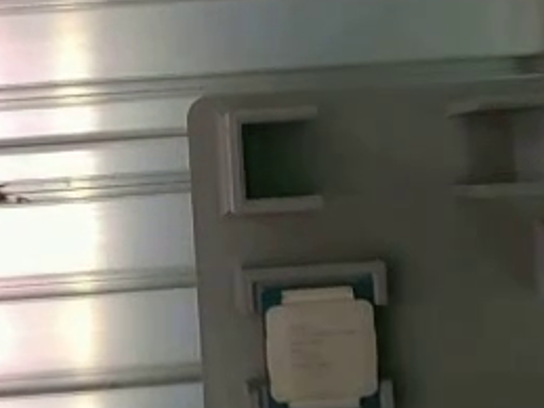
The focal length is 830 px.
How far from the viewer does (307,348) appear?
1.090 ft

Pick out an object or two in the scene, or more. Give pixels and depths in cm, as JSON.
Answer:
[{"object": "tray", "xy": [479, 348], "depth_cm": 35.5}, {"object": "cpu", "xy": [320, 339], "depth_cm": 33.3}]

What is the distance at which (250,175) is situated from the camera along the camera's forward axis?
341 millimetres

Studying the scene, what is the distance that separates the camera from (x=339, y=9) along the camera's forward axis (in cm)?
34.8

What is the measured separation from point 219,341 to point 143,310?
0.112ft

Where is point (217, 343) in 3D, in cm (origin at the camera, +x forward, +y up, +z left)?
(34.2, -5.6, 2.3)

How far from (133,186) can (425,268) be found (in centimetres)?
12.5

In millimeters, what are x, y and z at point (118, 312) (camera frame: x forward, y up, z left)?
(345, -45, 64)

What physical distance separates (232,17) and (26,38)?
8.6cm

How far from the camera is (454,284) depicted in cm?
35.2

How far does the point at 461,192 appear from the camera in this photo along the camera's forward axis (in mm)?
347

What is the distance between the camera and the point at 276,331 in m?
0.331

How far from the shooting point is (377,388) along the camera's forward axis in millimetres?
337

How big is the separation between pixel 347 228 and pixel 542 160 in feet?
0.263

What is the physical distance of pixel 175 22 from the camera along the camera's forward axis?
0.341 metres
